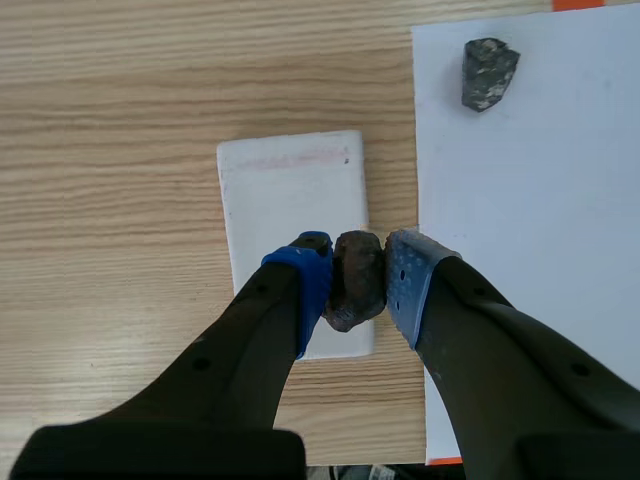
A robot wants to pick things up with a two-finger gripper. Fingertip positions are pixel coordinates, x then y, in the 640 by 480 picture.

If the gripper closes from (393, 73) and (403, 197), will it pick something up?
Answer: No

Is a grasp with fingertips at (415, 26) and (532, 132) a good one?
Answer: Yes

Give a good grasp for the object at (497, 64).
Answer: [[431, 81], [534, 74]]

